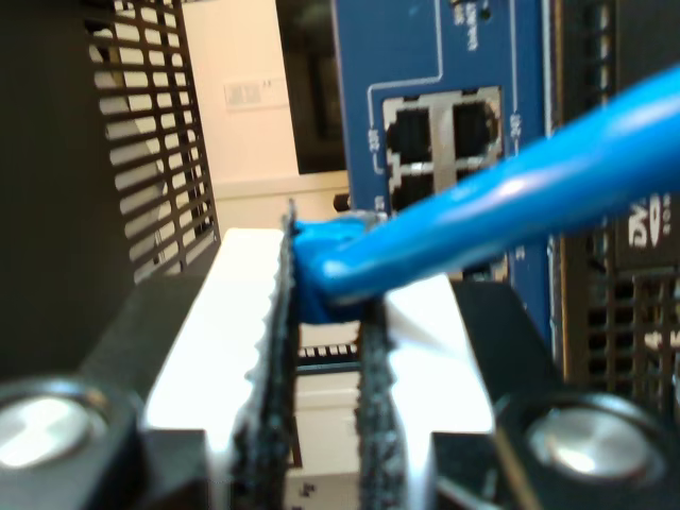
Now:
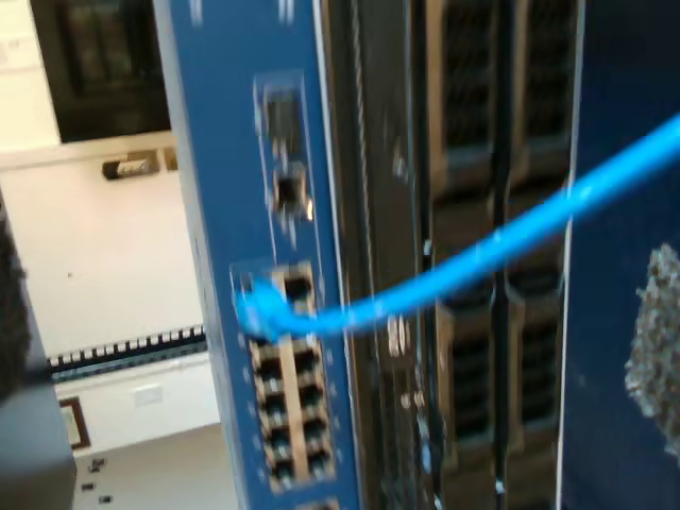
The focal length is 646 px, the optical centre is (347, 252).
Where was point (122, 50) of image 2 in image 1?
hidden
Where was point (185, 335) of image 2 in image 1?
hidden
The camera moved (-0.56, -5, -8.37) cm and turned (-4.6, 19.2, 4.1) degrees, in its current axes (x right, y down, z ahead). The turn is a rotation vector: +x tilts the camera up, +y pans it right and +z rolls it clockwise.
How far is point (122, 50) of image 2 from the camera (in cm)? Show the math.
Match in image 1: hidden, so can't triangulate
Depth by eye ≈ 184.6 cm
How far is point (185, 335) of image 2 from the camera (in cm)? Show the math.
Match in image 1: hidden, so can't triangulate
Depth by eye ≈ 83.8 cm
